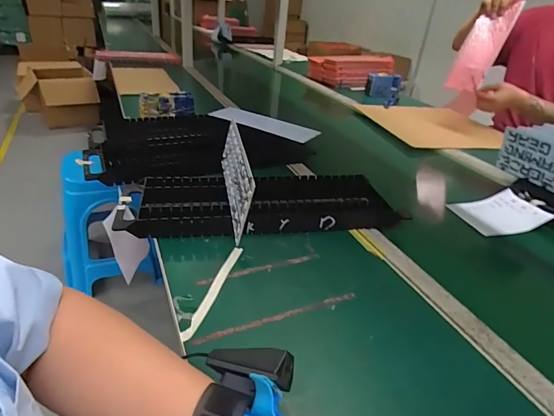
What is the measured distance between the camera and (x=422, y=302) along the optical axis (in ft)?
1.558

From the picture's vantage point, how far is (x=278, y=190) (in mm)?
677

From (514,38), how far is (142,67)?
139.9 centimetres

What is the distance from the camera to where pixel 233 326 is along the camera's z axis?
16.33 inches

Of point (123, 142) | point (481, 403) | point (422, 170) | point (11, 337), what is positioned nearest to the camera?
point (11, 337)

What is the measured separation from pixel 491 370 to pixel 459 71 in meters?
0.971

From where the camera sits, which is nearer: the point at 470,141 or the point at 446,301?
the point at 446,301

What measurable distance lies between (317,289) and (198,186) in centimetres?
27.8

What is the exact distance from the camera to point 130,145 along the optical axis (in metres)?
0.743

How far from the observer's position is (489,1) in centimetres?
105.8

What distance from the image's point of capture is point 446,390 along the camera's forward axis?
375 millimetres

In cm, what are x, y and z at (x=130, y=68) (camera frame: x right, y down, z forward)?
(-61.1, -58.0, 153.5)

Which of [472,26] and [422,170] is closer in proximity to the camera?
[472,26]

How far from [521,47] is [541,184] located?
0.787m

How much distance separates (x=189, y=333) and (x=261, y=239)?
0.199 metres

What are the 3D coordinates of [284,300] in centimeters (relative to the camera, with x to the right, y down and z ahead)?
(0.8, 11.1, 45.2)

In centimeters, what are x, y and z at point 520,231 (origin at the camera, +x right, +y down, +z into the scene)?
(42.4, 4.0, 67.5)

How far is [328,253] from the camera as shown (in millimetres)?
550

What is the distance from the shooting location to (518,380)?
389mm

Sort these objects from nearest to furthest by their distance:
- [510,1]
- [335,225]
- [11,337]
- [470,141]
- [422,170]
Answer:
[11,337]
[335,225]
[510,1]
[470,141]
[422,170]

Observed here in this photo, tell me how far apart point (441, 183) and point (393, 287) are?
3.238 ft

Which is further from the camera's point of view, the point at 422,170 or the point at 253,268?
the point at 422,170

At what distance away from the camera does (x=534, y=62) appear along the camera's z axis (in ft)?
4.107
